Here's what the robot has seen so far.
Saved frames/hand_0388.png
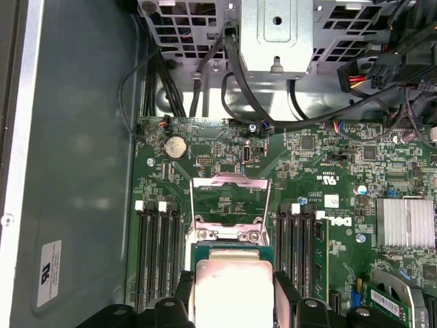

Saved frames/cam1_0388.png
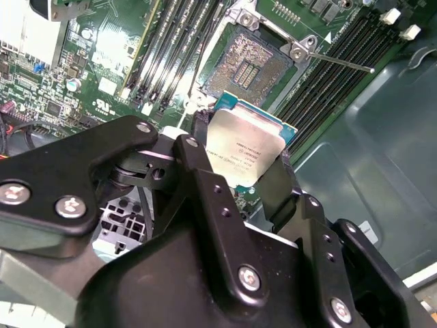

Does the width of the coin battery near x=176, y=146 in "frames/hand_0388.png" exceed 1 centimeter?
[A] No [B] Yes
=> B
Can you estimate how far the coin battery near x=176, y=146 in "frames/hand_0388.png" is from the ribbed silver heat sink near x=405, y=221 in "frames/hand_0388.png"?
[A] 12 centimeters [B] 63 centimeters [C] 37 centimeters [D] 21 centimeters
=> D
